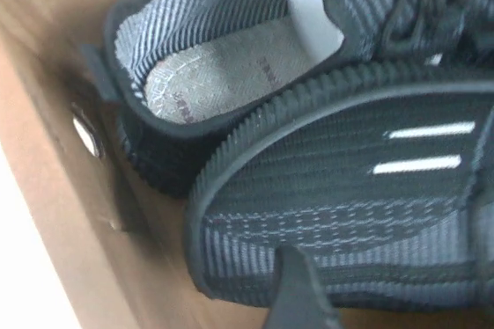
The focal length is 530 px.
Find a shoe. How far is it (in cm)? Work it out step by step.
Position in the image: (362, 169)
Edge pixels: (339, 69), (339, 306)
Size in the image = 306 - 69 = 237 px
Actual size: about 8.5 cm
Depth = focal length * actual size / size in the image = 530 * 8.5 / 237 = 19.0 cm
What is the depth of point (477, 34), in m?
0.20
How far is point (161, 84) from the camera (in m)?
0.25
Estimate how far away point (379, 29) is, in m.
0.19
